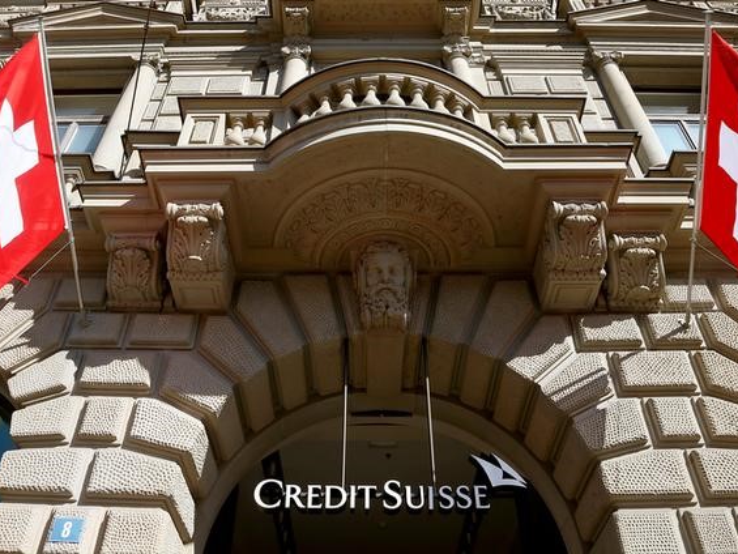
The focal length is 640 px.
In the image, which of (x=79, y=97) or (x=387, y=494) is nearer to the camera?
(x=387, y=494)

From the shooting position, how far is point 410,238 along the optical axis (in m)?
6.64

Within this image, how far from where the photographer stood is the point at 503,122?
7305 mm

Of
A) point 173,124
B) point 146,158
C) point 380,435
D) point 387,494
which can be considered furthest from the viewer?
point 173,124

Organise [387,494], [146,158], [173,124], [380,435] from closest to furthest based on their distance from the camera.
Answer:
1. [387,494]
2. [146,158]
3. [380,435]
4. [173,124]

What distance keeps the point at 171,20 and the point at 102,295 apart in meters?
6.25

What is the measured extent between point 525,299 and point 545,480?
1.77m

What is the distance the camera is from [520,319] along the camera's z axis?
6.41 metres

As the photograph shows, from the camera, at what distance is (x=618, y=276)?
6.30 metres

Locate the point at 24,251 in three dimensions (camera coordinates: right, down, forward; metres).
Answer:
(-3.06, -0.23, 5.77)

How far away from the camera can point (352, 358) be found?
21.6ft

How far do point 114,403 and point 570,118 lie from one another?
557 centimetres

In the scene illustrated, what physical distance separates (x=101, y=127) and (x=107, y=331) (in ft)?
15.7

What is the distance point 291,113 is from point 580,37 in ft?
19.2

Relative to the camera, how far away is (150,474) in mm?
5246

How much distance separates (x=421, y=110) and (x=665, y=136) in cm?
521

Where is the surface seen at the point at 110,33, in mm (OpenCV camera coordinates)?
(-4412, -4159, 11081)

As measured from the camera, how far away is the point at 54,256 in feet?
21.4

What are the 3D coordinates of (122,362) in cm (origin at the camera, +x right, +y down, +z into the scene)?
(-229, 79, 603)

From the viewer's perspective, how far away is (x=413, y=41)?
10.4 m

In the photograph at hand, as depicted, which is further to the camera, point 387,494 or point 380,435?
point 380,435

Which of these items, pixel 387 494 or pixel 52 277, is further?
pixel 52 277

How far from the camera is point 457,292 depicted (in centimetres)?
672
